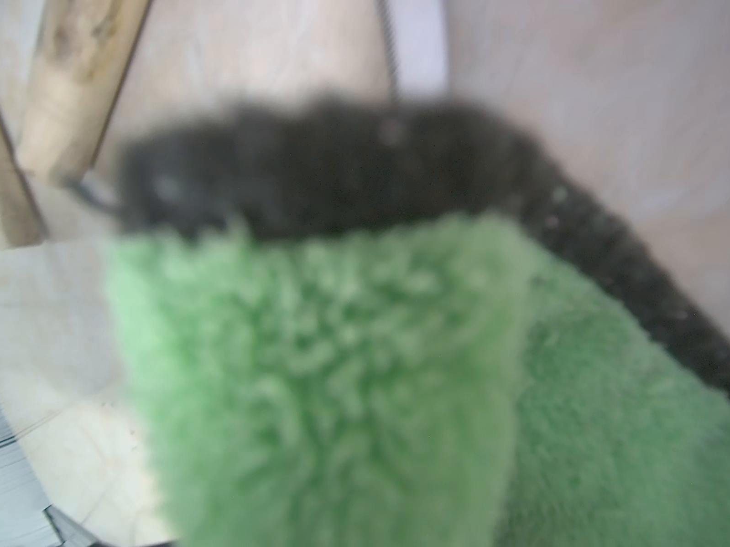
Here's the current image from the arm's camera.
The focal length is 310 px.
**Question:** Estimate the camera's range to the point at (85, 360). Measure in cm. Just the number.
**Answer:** 25.1

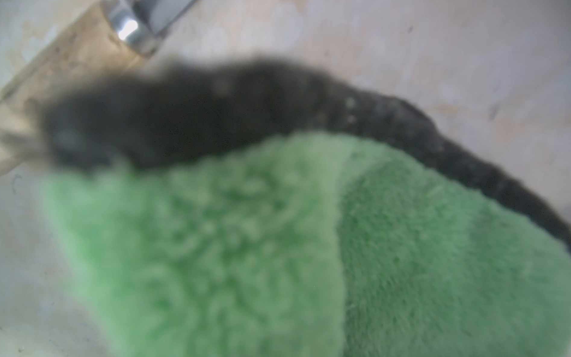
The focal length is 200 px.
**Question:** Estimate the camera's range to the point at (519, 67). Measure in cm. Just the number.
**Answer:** 6.7

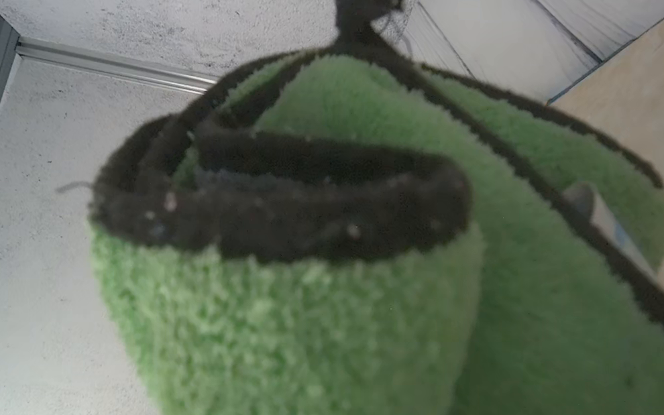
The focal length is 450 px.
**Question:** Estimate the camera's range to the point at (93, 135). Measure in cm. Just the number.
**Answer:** 78.3

